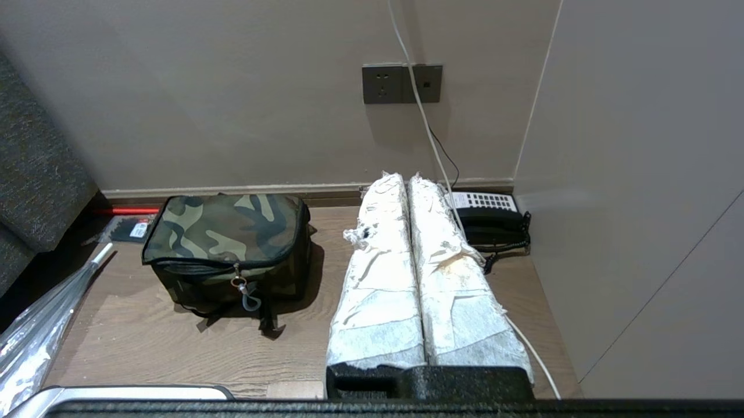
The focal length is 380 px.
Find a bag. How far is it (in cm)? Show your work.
Pixel: (224, 232)
Edge pixels: (147, 228), (310, 273)
Span in pixels = sqrt((310 - 147)**2 + (273 - 228)**2) = 169 px
Actual span ~ 35.7 cm
Distance = focal length * actual span / span in pixels = 380 * 35.7 / 169 = 80.3 cm
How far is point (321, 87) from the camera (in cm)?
83.8
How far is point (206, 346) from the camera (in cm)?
79.0
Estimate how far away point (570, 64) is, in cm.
70.5
